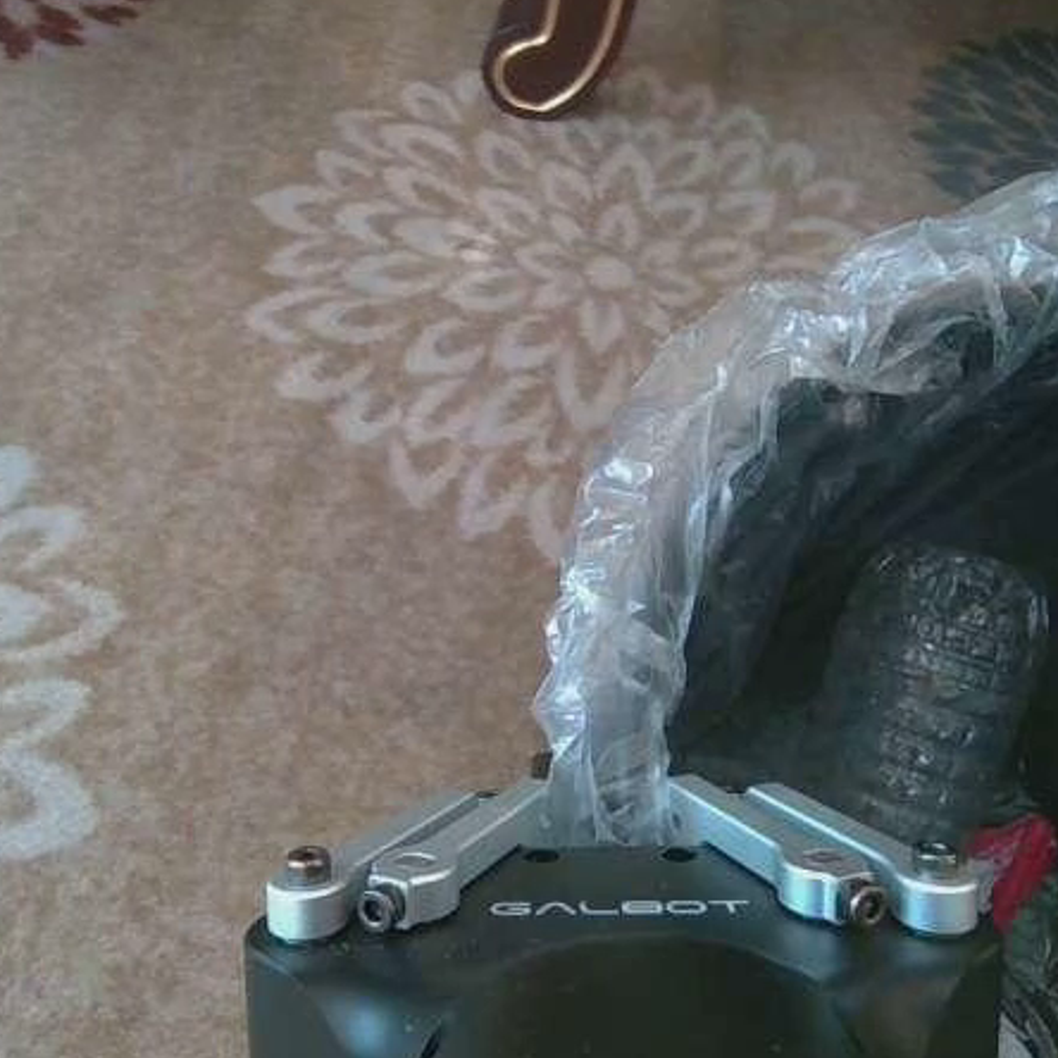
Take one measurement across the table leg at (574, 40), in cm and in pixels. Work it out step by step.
Physical size: about 9.0 cm
Opposite edges: (500, 13), (616, 56)
Size in the image = sqrt((616 - 500)^2 + (56 - 13)^2) = 124 px
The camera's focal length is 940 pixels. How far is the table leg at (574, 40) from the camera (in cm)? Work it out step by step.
Depth = focal length * physical size / size in the image = 940 * 9.0 / 124 = 68.2 cm
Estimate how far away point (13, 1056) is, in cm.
37.3
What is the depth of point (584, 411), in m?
0.570
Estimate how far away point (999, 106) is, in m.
0.793
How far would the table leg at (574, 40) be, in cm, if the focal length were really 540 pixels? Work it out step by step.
Depth = focal length * physical size / size in the image = 540 * 9.0 / 124 = 39.2 cm
